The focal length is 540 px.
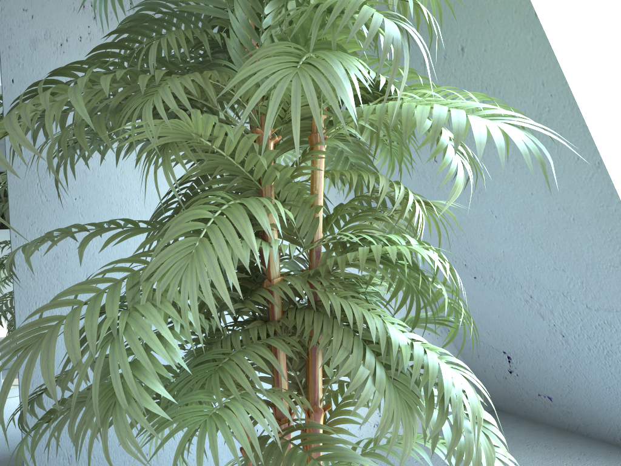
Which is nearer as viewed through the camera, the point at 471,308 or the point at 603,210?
the point at 603,210

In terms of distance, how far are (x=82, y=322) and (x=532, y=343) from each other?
178cm

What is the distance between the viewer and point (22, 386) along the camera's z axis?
0.60 metres

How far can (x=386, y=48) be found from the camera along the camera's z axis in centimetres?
54

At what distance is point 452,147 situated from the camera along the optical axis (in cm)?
78

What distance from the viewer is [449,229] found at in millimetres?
2138

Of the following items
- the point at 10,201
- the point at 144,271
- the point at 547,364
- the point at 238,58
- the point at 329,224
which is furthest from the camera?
the point at 547,364

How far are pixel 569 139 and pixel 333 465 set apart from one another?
1.15 m

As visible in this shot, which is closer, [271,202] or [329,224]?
[271,202]

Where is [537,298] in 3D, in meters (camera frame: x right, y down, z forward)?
(0.87, 0.25, 2.06)

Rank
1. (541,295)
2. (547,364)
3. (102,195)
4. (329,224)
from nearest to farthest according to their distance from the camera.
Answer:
1. (329,224)
2. (102,195)
3. (541,295)
4. (547,364)

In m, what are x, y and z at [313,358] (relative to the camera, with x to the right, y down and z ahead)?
(0.01, 0.23, 0.97)

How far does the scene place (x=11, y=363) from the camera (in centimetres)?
169

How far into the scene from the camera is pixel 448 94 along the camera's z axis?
170cm

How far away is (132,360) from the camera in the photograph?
697 mm

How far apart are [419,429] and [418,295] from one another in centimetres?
183

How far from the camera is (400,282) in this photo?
1.05 metres

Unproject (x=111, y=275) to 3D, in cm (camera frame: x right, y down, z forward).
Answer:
(-68, 14, 185)

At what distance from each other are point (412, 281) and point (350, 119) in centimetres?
30

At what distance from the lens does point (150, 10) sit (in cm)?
120

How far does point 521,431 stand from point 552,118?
5.57ft

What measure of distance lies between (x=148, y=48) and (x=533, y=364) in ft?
6.77

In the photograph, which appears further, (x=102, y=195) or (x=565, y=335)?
(x=565, y=335)
